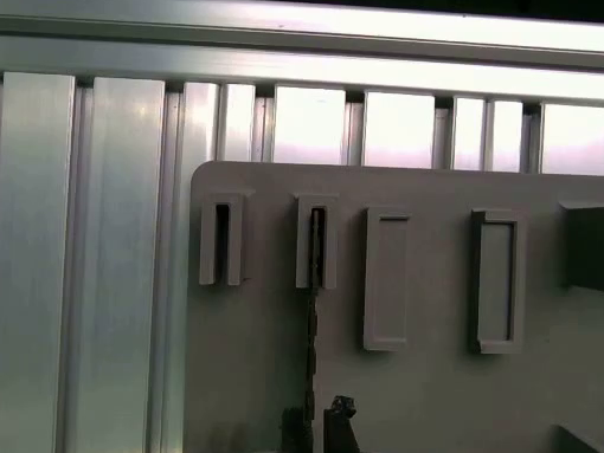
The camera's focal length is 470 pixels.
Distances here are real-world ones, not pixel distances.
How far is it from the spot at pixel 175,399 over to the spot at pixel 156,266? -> About 0.058 metres apart.
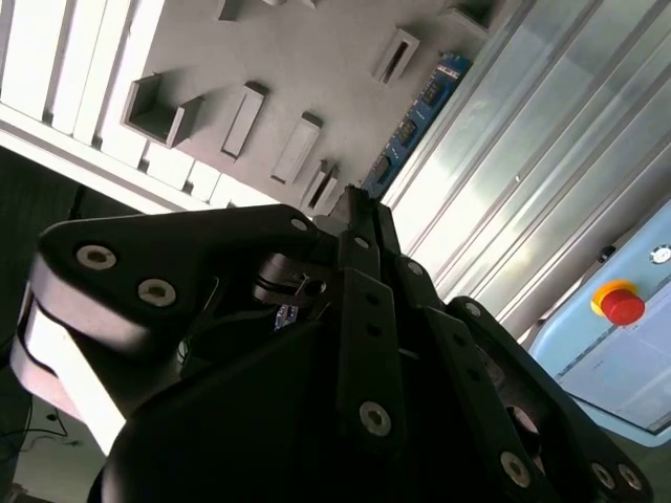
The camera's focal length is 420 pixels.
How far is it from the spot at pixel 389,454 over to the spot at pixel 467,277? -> About 0.345 metres apart.
